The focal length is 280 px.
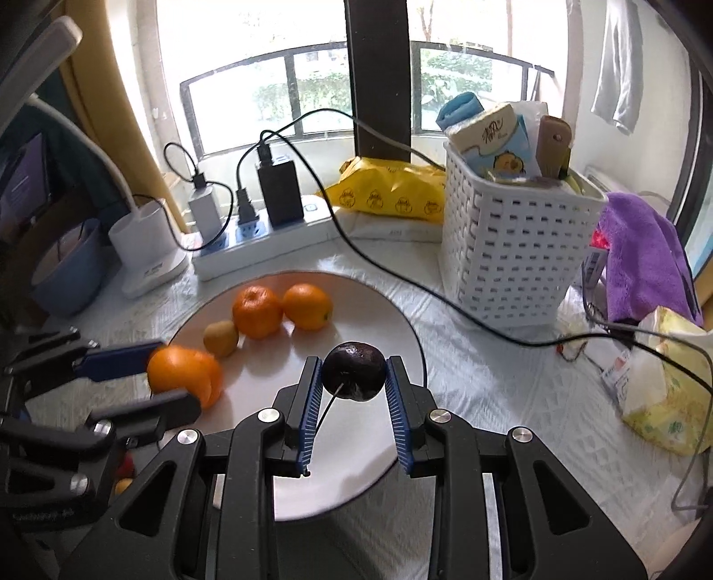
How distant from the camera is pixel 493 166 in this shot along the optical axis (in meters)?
0.134

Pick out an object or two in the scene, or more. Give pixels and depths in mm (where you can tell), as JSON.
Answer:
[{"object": "black cable", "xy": [401, 277]}, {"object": "white basket", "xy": [513, 250], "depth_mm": 141}, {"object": "white plate", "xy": [379, 304], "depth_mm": 187}, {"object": "dark plum", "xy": [353, 370], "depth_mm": 109}, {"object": "yellow bag", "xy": [392, 190], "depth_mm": 248}]

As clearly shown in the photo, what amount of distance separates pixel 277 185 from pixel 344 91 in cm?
160.5

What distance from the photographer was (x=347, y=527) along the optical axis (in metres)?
0.107

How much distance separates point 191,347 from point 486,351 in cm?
21.7

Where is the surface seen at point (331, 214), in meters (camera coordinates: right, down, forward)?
(-0.022, -0.080, 0.276)

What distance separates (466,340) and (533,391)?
2.51 inches

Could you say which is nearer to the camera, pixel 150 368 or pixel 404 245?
pixel 150 368

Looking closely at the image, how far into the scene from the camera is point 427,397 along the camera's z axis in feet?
0.298

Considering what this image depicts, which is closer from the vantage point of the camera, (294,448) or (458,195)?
(294,448)

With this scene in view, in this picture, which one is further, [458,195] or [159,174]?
[159,174]

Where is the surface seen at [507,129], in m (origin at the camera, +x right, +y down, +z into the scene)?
(0.090, -0.094, 0.119)

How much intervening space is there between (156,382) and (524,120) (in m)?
0.274

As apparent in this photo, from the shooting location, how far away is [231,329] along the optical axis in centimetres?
18.2

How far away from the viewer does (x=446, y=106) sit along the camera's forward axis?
0.155 m

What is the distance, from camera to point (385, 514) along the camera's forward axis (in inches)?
4.37

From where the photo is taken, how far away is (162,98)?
1.125m

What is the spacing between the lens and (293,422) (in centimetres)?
7.6
